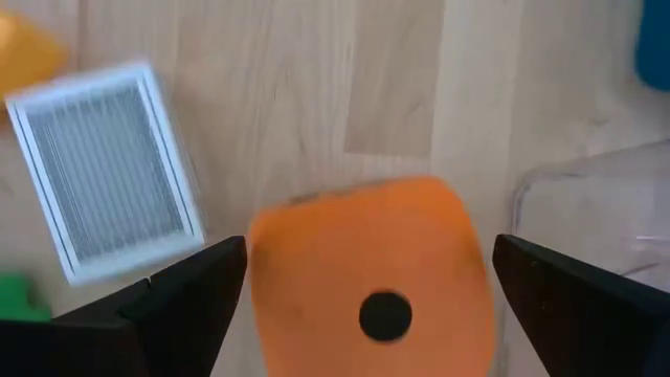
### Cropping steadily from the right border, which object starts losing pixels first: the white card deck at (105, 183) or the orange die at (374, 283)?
the orange die

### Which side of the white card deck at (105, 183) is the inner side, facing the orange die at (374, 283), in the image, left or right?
right

